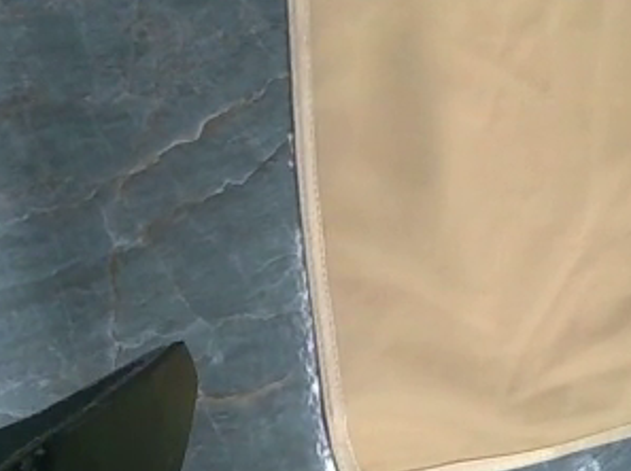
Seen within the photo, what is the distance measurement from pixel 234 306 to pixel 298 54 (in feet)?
0.311

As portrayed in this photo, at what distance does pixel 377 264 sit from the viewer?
1.063 feet

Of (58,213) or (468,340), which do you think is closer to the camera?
(58,213)

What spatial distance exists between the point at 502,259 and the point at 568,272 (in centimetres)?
3.4

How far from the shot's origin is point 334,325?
32.1 cm

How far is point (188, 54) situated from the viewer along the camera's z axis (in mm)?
298

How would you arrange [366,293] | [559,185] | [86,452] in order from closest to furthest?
[86,452] → [366,293] → [559,185]

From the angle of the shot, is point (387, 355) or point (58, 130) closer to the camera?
point (58, 130)

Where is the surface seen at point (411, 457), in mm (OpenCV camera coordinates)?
(39, 90, 334)

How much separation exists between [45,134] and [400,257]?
0.134 m

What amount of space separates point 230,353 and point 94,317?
1.91 inches

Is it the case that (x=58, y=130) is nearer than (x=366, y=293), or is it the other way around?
(x=58, y=130)

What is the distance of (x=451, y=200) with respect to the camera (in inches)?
13.05

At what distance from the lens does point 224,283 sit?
1.007ft

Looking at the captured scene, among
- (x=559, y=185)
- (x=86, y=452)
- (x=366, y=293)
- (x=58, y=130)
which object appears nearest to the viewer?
(x=86, y=452)

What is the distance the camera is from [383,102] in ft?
1.051

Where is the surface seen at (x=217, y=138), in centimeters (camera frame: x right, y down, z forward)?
(-3.3, -3.4, 30.3)

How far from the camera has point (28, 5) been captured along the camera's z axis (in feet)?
0.927

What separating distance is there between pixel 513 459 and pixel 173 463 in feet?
0.793

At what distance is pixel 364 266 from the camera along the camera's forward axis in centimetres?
32.2

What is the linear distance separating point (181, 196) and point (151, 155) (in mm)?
17

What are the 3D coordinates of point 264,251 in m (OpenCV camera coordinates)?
(-0.018, 0.006, 0.310)

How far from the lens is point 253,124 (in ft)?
1.005
